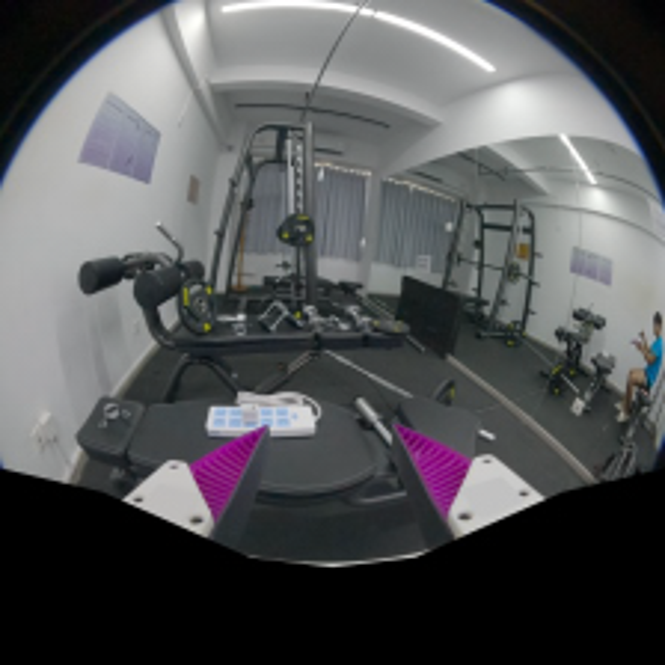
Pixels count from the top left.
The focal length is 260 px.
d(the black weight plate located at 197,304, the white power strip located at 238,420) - 0.64 m
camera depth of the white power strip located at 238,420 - 0.65 m
